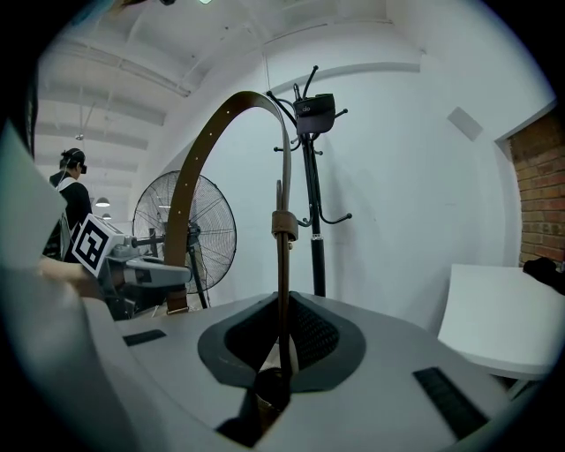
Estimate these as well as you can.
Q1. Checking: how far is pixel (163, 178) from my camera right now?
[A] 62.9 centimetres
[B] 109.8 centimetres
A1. A

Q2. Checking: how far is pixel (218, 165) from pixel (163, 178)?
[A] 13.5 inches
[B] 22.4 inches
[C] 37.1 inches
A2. B

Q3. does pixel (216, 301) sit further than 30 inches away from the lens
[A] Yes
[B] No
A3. A

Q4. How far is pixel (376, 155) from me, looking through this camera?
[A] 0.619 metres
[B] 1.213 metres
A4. A

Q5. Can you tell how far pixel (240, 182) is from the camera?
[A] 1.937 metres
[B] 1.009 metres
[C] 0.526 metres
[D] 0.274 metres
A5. B

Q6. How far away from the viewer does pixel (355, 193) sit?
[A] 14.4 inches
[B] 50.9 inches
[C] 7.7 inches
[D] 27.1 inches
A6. D

